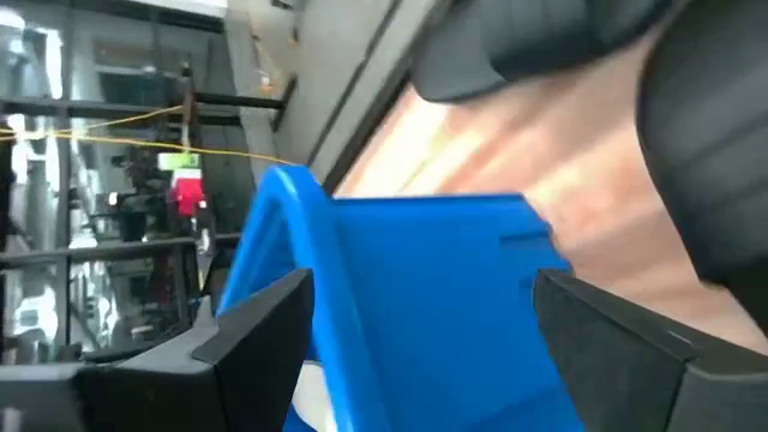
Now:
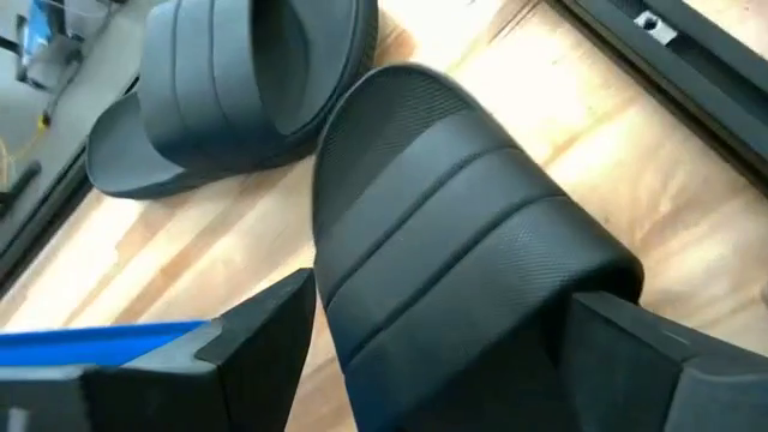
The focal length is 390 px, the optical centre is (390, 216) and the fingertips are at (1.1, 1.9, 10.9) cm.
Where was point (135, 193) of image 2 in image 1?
[451, 99]
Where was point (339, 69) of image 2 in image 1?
out of view
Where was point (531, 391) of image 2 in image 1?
out of view
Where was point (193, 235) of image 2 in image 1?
[499, 129]
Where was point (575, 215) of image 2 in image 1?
out of view
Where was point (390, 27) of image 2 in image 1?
out of view
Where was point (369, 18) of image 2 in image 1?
out of view
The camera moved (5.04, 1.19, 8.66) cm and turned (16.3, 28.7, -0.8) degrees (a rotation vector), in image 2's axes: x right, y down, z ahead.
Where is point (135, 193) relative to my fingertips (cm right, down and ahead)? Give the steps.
Same point in image 1: (451, 99)
Lens distortion: small
Without the rotation = (451, 99) rotated by (-16.3, -28.7, 0.8) degrees = (251, 212)
Parallax in x = 251 - 135 = 116 px
Pixels from centre = 251 - 390 = -139 px
Depth = (focal length * move right - pixels from centre * move ahead) / parallax = (390 * 5.04 - (-139) * 8.66) / 116 = (1965.6 - (-1203.74)) / 116 = 3169.34 / 116 = 27.3 cm
Right of the camera ≈ -18.2 cm
Down from the camera ≈ -1.6 cm
Offset = (right, down, depth) - fingertips = (-18.2, -1.6, 27.3) - (1.1, 1.9, 10.9) = (-19.3, -3.5, 16.4) cm
Would the fingertips close on that exact spot? no
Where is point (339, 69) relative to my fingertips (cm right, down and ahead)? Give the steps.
Same point in image 1: out of view, so can't triangulate
Depth ≈ 19.2 cm
Right of the camera = (x - centre x) * depth / focal length = (339 - 390) * 19.2 / 390 = -2.5 cm
Down from the camera = (y - centre y) * depth / focal length = (69 - 216) * 19.2 / 390 = -7.2 cm
Offset = (right, down, depth) - fingertips = (-2.5, -7.2, 19.2) - (1.1, 1.9, 10.9) = (-3.6, -9.1, 8.3) cm
Would the fingertips close on that exact spot? no
